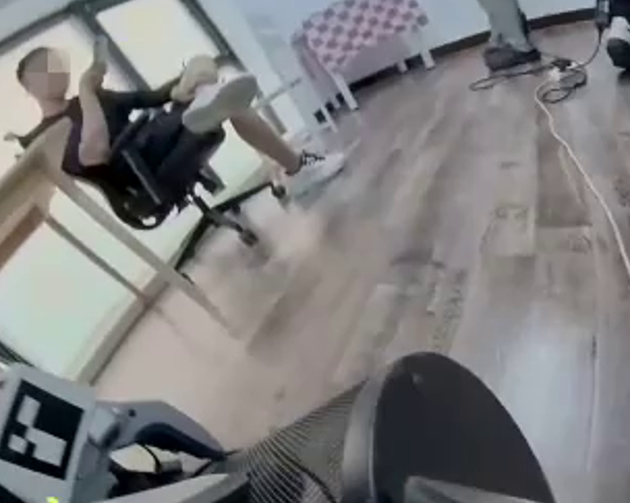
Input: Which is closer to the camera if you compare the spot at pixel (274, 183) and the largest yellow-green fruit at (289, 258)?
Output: I don't see the largest yellow-green fruit anywhere in the frame.
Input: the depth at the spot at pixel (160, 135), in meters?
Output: Around 1.20 m
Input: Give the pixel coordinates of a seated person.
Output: (131, 129)
